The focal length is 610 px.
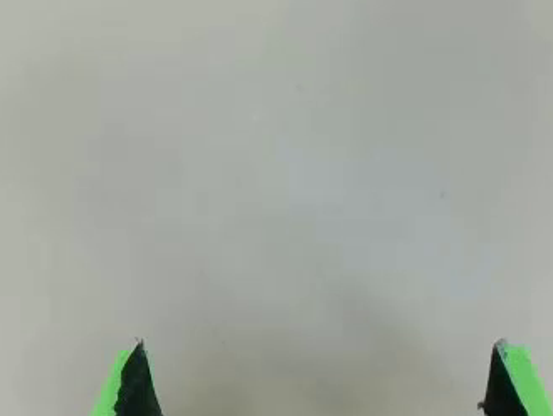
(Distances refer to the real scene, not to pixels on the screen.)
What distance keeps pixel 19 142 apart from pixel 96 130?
1.40 inches

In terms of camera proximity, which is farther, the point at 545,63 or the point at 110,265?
the point at 545,63

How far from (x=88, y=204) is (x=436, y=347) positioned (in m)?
0.160

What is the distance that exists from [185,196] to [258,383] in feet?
0.271

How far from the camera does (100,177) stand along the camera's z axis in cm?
25.1

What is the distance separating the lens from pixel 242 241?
0.829ft

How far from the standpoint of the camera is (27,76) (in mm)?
254

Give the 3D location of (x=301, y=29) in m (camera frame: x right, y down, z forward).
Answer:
(0.011, -0.080, 0.267)

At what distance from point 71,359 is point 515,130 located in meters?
0.222

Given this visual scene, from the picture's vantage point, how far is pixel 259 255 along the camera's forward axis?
0.829ft

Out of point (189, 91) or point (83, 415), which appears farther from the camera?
point (189, 91)

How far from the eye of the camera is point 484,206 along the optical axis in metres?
0.263

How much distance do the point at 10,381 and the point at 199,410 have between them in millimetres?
82

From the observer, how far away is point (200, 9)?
265 millimetres

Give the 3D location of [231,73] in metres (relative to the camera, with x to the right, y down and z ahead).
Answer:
(-0.020, -0.058, 0.262)

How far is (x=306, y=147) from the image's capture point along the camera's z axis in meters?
0.260

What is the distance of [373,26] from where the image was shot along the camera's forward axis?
0.887 feet

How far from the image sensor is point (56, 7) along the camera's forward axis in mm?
259

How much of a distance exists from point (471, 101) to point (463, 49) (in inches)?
1.03

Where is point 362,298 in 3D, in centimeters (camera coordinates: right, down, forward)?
(3.6, 3.8, 25.4)
